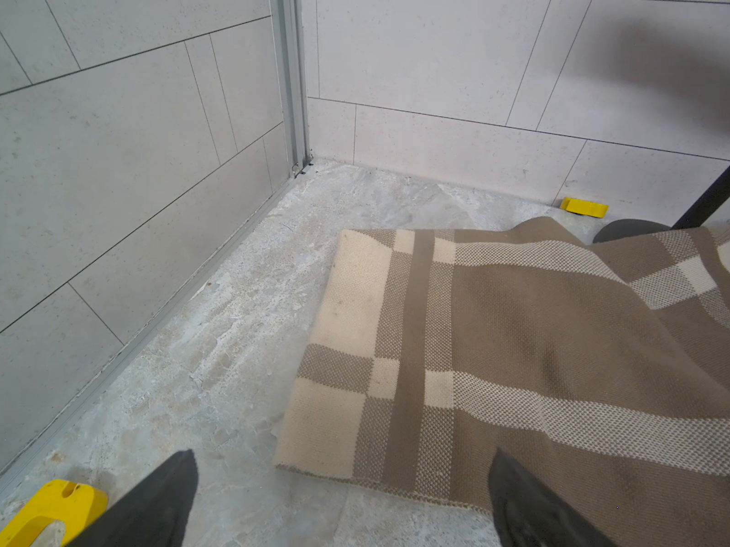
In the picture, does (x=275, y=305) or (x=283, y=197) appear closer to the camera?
(x=275, y=305)

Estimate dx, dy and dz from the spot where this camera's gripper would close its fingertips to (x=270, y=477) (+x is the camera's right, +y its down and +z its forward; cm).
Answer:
(-5.5, 7.1, 9.8)

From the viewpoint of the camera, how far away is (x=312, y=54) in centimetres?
43.8

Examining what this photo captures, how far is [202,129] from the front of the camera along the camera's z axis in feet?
1.099

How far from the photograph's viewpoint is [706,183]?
383 millimetres

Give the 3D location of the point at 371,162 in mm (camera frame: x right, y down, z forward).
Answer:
(9, -167, 499)

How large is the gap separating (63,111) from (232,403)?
23.8cm

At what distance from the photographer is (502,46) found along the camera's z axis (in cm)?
37.0

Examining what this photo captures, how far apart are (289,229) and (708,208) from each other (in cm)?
41.2

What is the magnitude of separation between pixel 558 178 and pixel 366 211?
26.4 cm

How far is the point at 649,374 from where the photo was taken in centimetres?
24.4

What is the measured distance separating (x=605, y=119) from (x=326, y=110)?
0.361 metres

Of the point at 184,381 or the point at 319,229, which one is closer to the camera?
the point at 184,381

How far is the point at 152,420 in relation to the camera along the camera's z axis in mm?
210

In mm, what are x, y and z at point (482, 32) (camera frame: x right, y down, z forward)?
(134, -261, 368)

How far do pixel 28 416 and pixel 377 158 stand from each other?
1.587 ft

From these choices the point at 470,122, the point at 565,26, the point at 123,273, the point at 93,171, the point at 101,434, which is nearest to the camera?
the point at 101,434

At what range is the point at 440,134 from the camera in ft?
1.461

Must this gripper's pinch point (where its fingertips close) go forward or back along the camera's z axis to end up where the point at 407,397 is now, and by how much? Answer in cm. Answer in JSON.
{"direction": "forward", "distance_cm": 13.5}

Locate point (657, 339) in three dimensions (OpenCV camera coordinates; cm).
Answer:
(23.8, 5.1, 26.4)

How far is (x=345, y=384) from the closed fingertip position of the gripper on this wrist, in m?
0.142

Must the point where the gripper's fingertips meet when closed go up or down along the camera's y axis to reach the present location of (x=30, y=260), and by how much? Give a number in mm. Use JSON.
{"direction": "up", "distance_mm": 62}

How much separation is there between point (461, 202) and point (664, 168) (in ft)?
0.759

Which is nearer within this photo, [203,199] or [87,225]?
[87,225]

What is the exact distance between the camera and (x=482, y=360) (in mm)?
255

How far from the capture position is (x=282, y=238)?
0.348 meters

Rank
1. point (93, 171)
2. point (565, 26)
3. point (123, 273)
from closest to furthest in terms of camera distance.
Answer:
point (93, 171), point (123, 273), point (565, 26)
